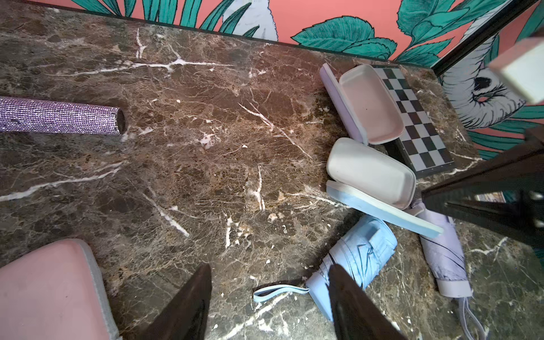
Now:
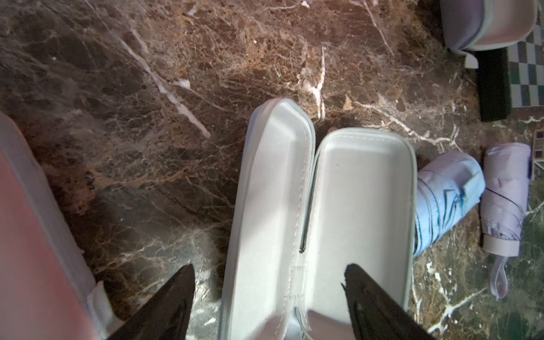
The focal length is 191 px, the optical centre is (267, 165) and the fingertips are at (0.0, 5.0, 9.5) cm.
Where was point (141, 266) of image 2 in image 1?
[145, 328]
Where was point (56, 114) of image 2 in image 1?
[108, 239]
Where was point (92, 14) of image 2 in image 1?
[130, 184]
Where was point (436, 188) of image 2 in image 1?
[351, 244]
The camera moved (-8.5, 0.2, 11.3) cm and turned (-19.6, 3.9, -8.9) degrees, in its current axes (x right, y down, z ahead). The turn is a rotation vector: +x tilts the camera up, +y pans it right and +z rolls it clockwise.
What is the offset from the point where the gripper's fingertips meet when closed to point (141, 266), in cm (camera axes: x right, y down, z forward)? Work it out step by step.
Same point in image 1: (145, 328)
Lens distortion: small, but non-square pixels can throw off triangulation
Depth ≈ 13.4 cm
Right of the camera ≈ -8.8 cm
Down from the camera ≈ 6.7 cm
From the fingertips = (right, down, depth) - fingertips = (-8.8, 6.7, 13.4) - (0.0, 5.0, 9.5) = (-8.8, 1.7, 3.9) cm
Would the fingertips close on that exact spot? no
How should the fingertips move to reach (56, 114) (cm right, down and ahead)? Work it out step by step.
Same point in image 1: (108, 239)
Lens distortion: small
Without the rotation = (108, 239) rotated by (19.6, -3.9, 8.9) degrees = (89, 147)
Parallax in x = 89 - 56 = 33 px
Pixels from centre = 89 - 267 = -178 px
Depth = (focal length × move right - pixels from centre × move ahead) / parallax = (191 × (-8.5) - (-178) × 11.3) / 33 = (-1623.5 - (-2011.4)) / 33 = 387.9 / 33 = 11.8 cm
Right of the camera ≈ -13.1 cm
Down from the camera ≈ -2.9 cm
From the fingertips = (right, down, depth) - fingertips = (-13.1, -2.9, 11.8) - (0.0, 5.0, 9.5) = (-13.1, -7.9, 2.3) cm
Would the fingertips close on that exact spot? no
